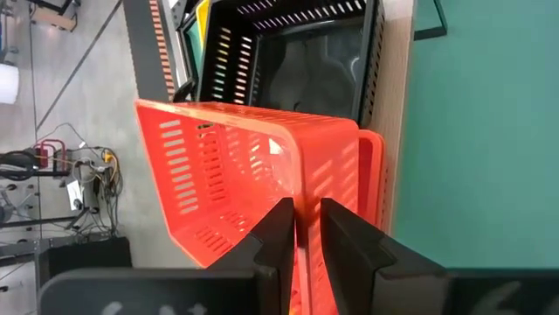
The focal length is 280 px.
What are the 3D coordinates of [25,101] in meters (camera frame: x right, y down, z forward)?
(-3.736, -0.861, 4.080)

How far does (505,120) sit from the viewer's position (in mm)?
286

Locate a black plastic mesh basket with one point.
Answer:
[288, 52]

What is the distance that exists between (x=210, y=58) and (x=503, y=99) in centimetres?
29.4

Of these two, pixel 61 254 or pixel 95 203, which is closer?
pixel 61 254

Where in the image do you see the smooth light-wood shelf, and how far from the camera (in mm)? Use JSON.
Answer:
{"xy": [397, 105], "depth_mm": 206}

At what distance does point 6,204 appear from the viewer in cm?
348.1

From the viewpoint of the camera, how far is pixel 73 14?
3.395 metres

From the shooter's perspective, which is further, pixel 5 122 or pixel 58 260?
pixel 5 122

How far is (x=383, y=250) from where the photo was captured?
0.214ft

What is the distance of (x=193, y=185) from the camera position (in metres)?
0.259

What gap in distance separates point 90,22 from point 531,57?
3949 millimetres

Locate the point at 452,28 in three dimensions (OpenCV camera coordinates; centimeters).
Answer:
(19.2, -14.8, 31.4)

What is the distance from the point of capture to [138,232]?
7.898 ft

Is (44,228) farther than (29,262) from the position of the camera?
Yes

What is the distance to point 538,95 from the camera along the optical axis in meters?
0.271

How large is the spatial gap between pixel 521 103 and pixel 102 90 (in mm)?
3398

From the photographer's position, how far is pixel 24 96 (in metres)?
4.108

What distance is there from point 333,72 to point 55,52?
4.832 metres
